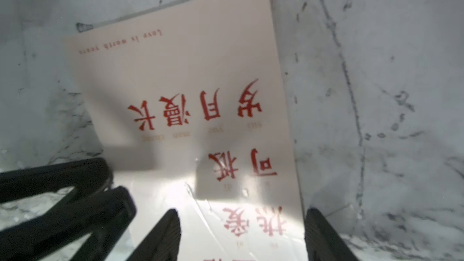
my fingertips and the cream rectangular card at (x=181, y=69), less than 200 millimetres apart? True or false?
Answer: true
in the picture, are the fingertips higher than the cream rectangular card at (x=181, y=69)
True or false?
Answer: false
